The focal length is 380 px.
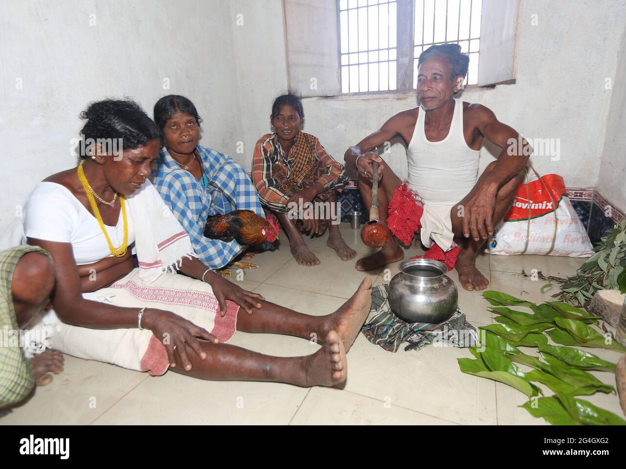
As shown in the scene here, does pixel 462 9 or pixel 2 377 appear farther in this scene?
pixel 462 9

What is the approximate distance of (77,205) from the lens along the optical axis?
1.73 m

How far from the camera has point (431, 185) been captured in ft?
9.58

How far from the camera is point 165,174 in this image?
8.66 ft

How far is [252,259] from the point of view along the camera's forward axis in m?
3.38

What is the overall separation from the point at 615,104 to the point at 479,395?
8.82 feet

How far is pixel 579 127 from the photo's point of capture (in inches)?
126

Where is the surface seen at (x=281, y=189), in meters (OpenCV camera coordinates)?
(-0.27, -0.39, 3.35)

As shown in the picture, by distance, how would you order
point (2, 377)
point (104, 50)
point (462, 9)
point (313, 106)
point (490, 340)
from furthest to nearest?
point (313, 106) > point (462, 9) > point (104, 50) > point (490, 340) > point (2, 377)

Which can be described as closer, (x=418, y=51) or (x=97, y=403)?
(x=97, y=403)

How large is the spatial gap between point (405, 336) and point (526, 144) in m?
1.55

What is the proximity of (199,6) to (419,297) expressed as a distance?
336 centimetres

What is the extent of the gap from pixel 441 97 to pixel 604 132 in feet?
5.03

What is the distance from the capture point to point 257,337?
7.12 feet

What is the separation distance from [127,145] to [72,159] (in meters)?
1.19

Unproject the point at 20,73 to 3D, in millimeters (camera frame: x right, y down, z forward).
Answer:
(-1679, -924, 2211)

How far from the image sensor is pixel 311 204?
336 cm

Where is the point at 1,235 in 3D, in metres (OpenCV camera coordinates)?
(-1.54, 0.01, 1.90)

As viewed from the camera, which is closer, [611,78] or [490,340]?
[490,340]

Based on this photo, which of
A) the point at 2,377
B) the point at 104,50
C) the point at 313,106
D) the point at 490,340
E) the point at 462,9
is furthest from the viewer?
the point at 313,106

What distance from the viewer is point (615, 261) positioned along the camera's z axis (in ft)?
7.23

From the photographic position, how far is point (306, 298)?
262 centimetres

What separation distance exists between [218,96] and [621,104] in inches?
138
